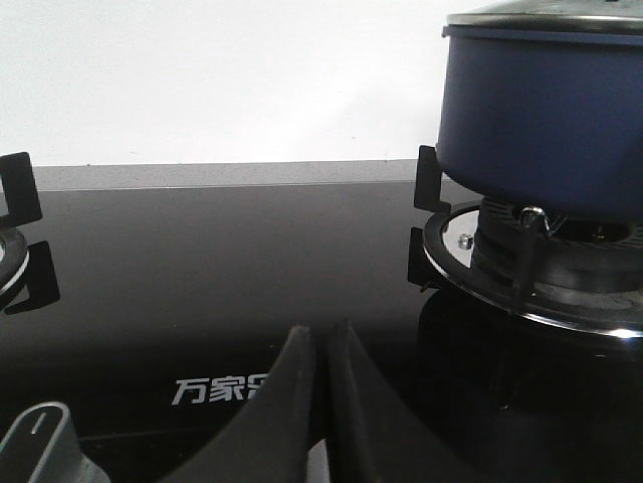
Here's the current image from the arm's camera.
Which has more distance from the camera: the spot at pixel (x=611, y=281) or the spot at pixel (x=132, y=28)?
The spot at pixel (x=132, y=28).

Looking at this photo, what's the depth of the spot at pixel (x=508, y=103)?
About 23.9 cm.

Report the depth value at the spot at pixel (x=206, y=101).
About 52.4 cm.

What's the z-distance of the spot at pixel (x=575, y=54) from the camera?
About 21.2 cm.

